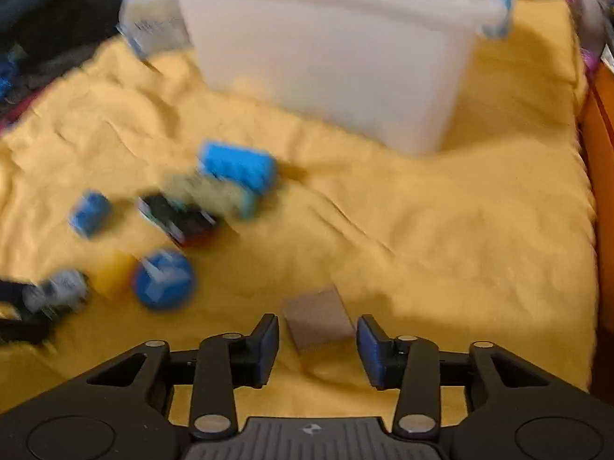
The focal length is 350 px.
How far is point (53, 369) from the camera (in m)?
0.160
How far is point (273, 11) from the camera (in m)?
0.205
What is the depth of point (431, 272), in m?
0.200
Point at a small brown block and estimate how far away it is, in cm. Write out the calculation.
Pixel: (319, 317)
Endpoints: (288, 327), (346, 311)
Apparent size = sqrt((346 - 288)^2 + (327 - 311)^2) = 60 px
Actual size ≈ 3.0 cm
Distance = focal length * actual size / apparent size = 350 * 3.0 / 60 = 17.5 cm
